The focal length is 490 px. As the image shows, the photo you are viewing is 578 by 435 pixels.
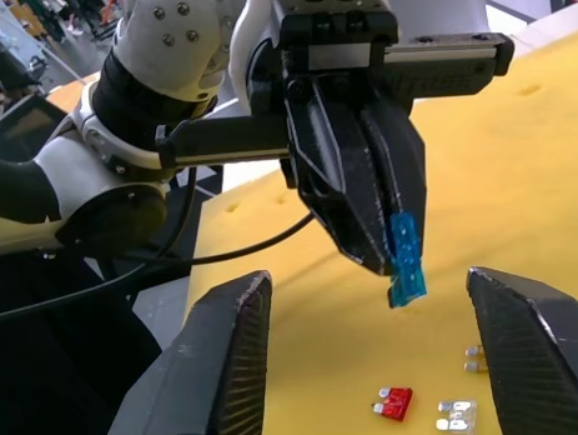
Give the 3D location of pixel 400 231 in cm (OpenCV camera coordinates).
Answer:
(2.3, 0.3, 9.8)

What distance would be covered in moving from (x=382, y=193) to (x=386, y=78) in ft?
0.19

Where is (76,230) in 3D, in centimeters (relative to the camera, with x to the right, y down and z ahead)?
(-11.9, 0.8, 28.3)

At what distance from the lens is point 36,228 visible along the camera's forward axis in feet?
0.91

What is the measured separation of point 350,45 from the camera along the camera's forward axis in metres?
0.14

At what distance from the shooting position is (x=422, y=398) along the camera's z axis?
25.0 cm

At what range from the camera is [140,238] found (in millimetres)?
304

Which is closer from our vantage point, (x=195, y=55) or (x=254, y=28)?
(x=254, y=28)

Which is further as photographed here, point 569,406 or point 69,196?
point 69,196

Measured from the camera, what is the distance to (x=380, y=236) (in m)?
0.10

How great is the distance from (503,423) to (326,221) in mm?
58

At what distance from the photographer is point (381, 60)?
0.482ft

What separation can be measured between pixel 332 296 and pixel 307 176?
0.23 m

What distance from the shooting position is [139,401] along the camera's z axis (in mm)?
63

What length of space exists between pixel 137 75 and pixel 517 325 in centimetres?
21.7

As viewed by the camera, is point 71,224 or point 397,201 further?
point 71,224

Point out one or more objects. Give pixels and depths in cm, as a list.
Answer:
- blue fuse [405, 261]: 9.5 cm

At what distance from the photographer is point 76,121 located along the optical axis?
27.8 cm
